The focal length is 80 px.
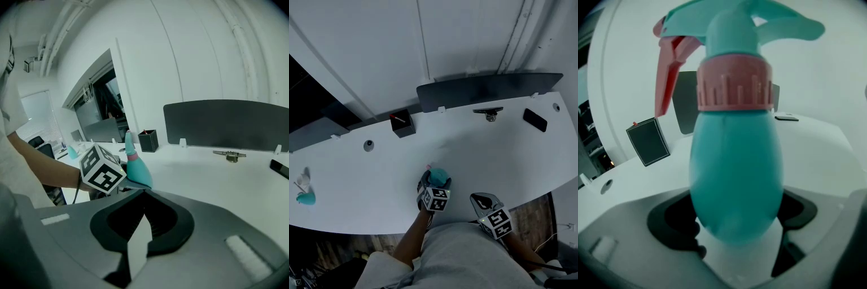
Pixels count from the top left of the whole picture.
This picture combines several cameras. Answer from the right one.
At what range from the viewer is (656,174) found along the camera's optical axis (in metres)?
0.181

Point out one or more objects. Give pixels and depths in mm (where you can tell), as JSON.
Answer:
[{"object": "pink trigger", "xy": [666, 67]}, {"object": "pink ribbed collar", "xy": [735, 84], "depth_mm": 44}, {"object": "teal egg-shaped spray bottle", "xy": [736, 169], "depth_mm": 49}]

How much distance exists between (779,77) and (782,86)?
92 millimetres

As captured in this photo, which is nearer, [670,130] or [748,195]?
[748,195]

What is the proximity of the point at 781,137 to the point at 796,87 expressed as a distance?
0.664 m

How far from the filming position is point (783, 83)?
0.557 m

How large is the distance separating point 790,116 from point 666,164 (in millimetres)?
838

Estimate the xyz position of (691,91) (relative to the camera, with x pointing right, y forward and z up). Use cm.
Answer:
(-11.6, 27.8, 19.1)

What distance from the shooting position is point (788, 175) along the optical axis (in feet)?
0.446

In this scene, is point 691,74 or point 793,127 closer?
point 691,74

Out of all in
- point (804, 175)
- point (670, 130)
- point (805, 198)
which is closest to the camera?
point (805, 198)

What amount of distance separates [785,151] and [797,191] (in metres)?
0.183

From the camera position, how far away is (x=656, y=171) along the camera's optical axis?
0.191 metres

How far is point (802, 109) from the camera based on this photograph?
0.544 metres

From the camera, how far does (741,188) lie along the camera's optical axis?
0.049 metres

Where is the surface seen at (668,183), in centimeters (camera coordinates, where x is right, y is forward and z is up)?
(-11.5, 15.8, -8.1)

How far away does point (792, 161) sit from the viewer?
0.541ft

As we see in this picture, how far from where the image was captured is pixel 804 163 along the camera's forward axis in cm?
15.0
